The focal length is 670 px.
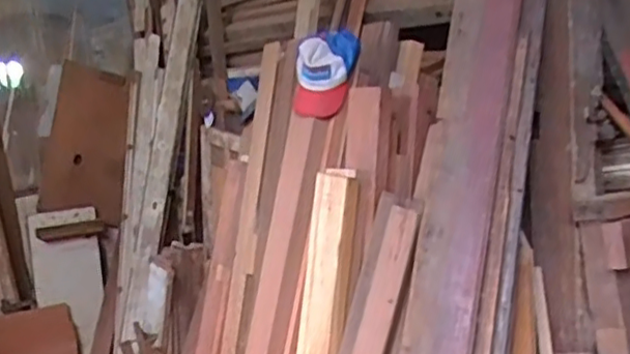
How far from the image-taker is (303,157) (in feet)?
5.837

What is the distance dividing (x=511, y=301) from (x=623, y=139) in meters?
0.780

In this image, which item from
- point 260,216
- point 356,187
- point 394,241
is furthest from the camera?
point 260,216

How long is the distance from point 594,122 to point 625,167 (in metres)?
0.209

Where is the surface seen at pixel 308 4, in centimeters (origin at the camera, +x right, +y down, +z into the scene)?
(-2.7, -68.6, 265.0)

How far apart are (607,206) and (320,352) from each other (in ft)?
2.783

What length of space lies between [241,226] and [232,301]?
23.9cm

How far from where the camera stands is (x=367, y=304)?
64.32 inches

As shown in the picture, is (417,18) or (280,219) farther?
(417,18)

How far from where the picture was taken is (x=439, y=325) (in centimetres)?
161.0

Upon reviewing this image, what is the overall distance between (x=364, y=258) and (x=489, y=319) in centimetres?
33.8

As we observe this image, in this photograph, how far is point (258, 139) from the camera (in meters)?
2.071

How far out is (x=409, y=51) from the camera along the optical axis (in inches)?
80.64

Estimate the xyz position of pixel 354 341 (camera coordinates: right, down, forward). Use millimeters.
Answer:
(99, 408, 1654)

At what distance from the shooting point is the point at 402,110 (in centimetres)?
188.0

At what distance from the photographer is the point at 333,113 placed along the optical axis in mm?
1827

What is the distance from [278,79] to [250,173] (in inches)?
11.92

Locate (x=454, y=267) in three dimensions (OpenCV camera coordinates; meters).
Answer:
(0.332, 0.216, 1.586)

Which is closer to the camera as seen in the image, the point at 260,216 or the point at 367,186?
the point at 367,186

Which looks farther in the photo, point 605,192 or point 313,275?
point 605,192

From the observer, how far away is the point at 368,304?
1.631 meters

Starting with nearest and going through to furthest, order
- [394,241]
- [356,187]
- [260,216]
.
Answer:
[394,241]
[356,187]
[260,216]

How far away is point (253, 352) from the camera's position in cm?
177.8
